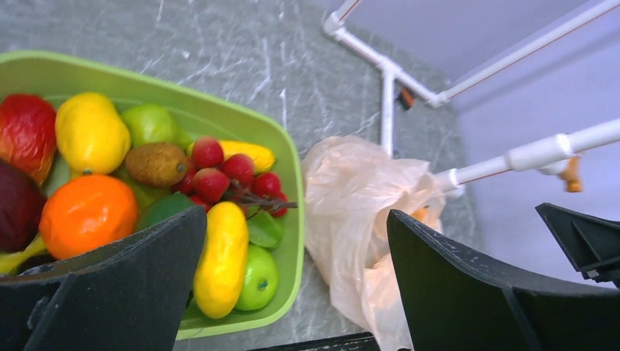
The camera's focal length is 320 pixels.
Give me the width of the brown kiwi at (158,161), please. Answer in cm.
6.3 centimeters
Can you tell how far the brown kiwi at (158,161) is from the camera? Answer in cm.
31.9 centimeters
